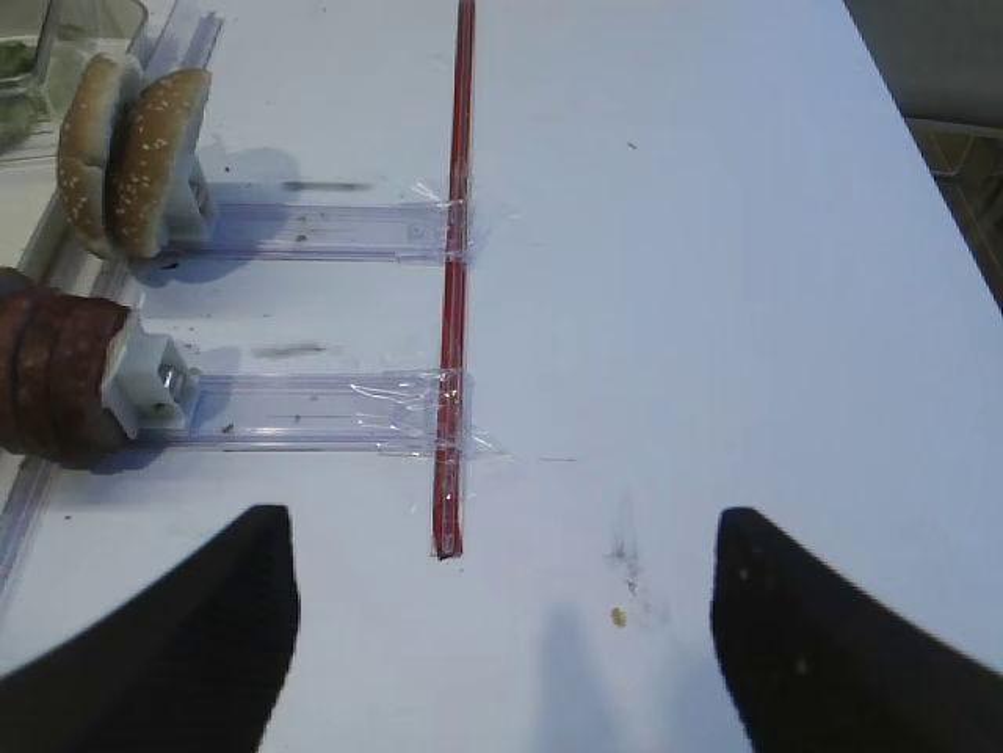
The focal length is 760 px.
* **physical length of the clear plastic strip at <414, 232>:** 4.7 inches
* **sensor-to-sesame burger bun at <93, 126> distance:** 12.0 inches
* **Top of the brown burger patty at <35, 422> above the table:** 2.4 inches
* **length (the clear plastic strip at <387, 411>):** 4.1 inches
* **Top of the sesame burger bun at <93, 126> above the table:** 3.8 inches
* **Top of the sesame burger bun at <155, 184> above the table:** 3.4 inches
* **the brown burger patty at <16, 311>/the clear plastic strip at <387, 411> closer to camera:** the brown burger patty
